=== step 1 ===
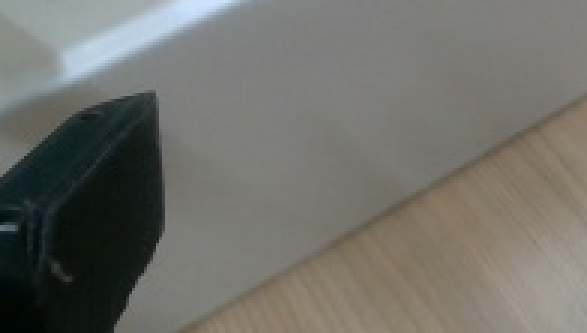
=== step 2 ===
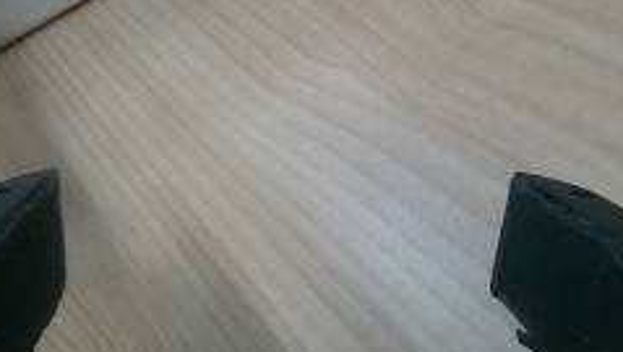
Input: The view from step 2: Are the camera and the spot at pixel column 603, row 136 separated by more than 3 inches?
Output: Yes
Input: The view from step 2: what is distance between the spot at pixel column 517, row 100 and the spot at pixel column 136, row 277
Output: 4.7 inches
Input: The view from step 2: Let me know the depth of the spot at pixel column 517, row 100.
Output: 6.8 inches
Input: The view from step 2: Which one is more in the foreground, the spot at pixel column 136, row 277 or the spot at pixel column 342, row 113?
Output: The spot at pixel column 136, row 277
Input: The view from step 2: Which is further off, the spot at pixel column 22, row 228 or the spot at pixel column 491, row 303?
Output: The spot at pixel column 491, row 303
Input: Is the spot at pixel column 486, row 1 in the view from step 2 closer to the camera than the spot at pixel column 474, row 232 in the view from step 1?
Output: Yes
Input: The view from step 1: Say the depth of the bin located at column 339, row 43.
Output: 8.1 inches
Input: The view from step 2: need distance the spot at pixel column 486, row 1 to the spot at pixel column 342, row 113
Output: 2.6 inches
